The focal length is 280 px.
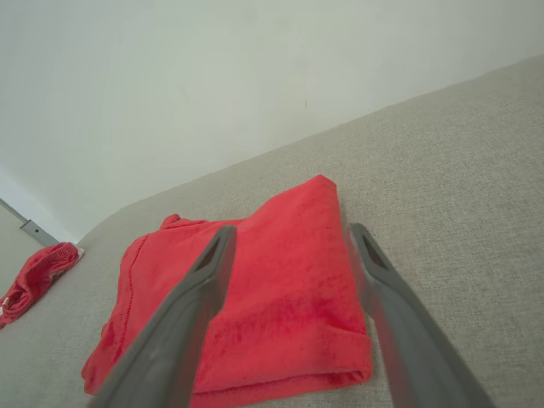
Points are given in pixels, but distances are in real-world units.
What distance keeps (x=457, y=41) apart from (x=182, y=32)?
1.698 ft

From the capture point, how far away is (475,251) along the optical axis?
0.158m

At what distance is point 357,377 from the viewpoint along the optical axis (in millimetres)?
141

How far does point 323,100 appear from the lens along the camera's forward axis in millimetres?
587

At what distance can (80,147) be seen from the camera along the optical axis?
820mm

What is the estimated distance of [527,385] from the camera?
10.9 cm

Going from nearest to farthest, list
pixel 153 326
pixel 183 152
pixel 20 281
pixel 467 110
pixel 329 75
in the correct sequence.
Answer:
pixel 153 326, pixel 467 110, pixel 20 281, pixel 329 75, pixel 183 152

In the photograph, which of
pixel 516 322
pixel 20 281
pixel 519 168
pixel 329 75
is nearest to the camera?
pixel 516 322

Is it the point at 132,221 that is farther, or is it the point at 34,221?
the point at 34,221

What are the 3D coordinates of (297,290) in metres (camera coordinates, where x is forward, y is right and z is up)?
(0.167, 0.016, -0.052)

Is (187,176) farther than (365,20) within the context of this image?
Yes

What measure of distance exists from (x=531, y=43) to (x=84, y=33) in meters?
0.868

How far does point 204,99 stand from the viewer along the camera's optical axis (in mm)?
656

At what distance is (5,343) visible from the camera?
1.331 ft

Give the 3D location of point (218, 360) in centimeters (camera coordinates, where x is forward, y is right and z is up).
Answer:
(17.4, -3.3, -9.6)

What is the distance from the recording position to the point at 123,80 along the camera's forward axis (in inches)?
26.51

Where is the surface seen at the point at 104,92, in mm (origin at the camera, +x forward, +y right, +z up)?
(706, -405, 271)

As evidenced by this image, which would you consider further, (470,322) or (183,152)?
(183,152)

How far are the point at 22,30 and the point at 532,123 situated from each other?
921mm

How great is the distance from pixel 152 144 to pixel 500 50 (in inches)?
31.48

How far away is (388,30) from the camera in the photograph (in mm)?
465

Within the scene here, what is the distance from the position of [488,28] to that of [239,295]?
0.574 m

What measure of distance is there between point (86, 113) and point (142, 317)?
72.9cm
